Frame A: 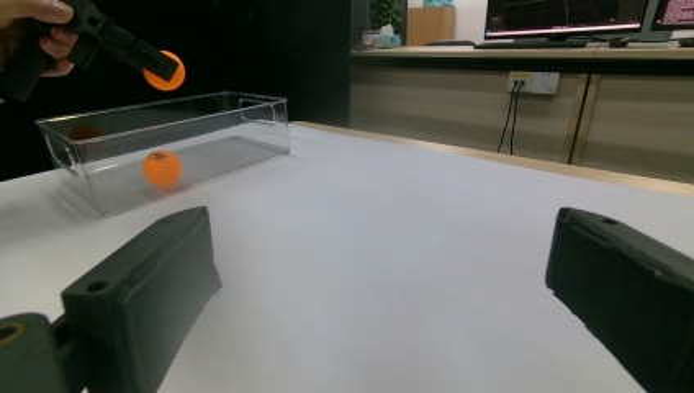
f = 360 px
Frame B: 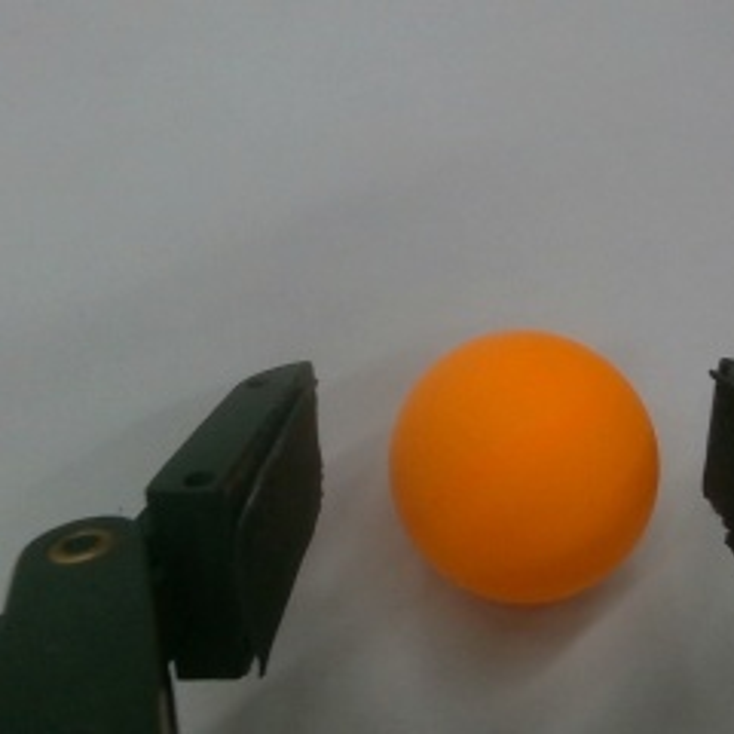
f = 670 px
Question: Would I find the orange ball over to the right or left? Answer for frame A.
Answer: left

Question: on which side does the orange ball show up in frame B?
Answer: right

